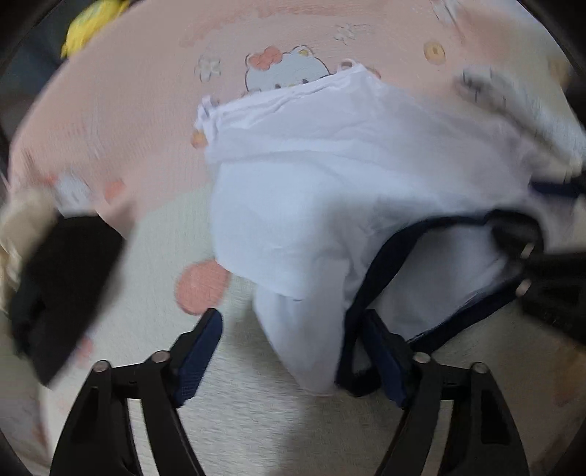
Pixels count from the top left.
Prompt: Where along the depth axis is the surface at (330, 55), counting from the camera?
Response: Approximately 35 centimeters.

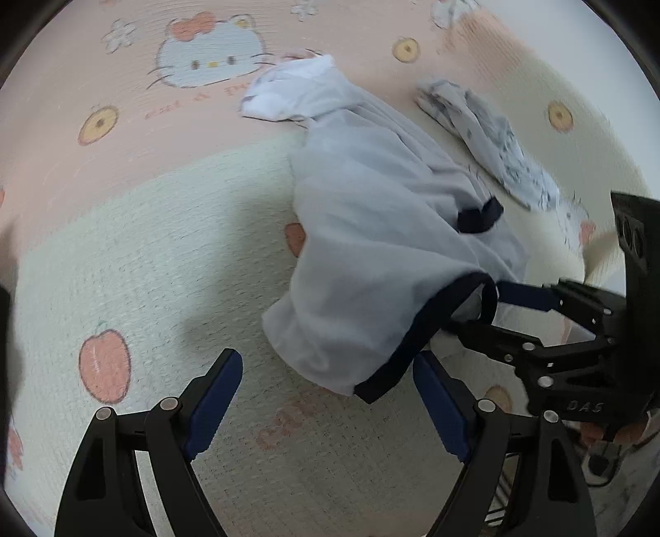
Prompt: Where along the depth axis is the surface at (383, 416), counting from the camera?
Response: Approximately 17 centimeters.

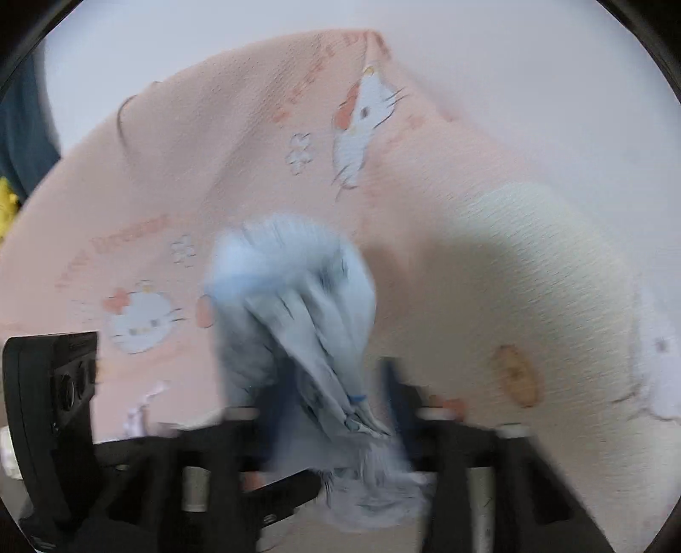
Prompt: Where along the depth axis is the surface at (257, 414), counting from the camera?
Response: Approximately 8 centimeters.

